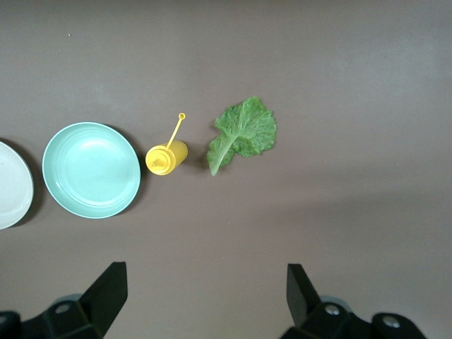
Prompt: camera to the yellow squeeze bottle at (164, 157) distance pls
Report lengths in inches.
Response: 16.5 in

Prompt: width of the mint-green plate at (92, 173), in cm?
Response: 19.4 cm

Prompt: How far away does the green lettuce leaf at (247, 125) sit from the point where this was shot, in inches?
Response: 21.3 in

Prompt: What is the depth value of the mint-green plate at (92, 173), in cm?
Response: 56.8 cm

